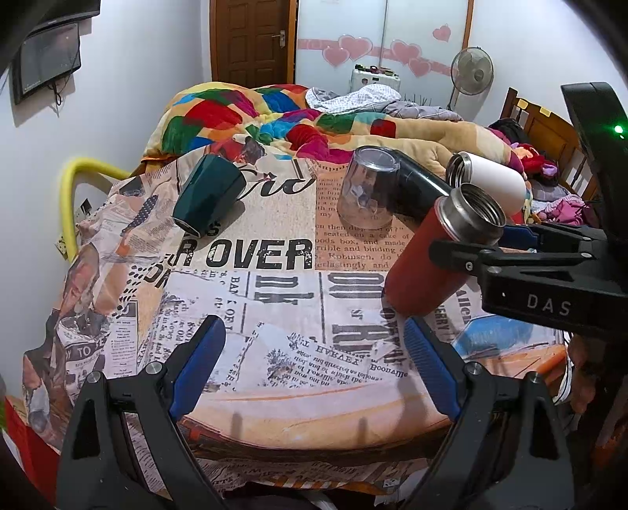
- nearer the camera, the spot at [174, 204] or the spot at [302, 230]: the spot at [302, 230]
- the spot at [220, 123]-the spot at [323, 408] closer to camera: the spot at [323, 408]
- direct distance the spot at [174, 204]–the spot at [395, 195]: 0.48 m
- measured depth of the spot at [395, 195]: 0.28 m
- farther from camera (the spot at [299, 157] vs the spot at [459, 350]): the spot at [299, 157]
